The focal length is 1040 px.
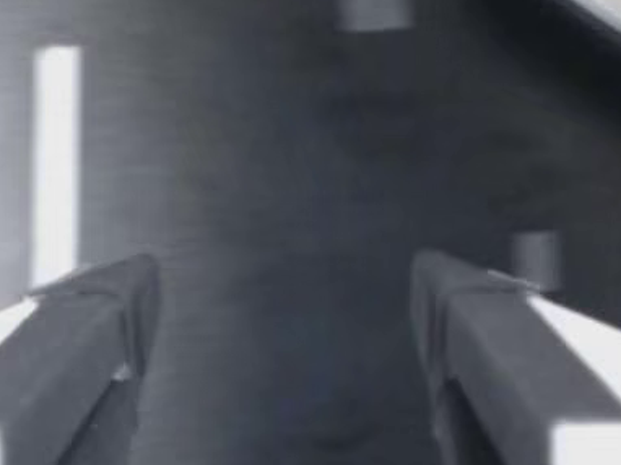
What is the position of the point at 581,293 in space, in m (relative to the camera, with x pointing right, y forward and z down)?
(0.084, 0.325, 0.019)

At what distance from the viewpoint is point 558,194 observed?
1.090ft

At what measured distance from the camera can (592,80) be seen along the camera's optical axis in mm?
340

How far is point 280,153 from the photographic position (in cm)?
34.1

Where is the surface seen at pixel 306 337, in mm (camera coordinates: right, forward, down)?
(-1, 327, 33)

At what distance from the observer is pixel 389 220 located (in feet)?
1.095

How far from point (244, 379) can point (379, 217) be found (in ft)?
0.222

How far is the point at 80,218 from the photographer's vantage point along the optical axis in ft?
1.121

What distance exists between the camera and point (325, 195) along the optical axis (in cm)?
33.7

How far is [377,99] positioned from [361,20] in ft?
0.093

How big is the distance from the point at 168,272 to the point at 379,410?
0.081m

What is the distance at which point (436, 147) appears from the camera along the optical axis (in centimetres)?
33.8

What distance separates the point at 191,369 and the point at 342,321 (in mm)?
51

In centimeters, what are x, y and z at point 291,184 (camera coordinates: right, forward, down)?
(-0.6, 33.8, -1.6)

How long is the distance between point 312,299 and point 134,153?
7.8cm

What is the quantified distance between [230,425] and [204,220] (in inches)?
2.64

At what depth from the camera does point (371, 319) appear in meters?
0.327

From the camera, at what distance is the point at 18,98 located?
1.156 feet
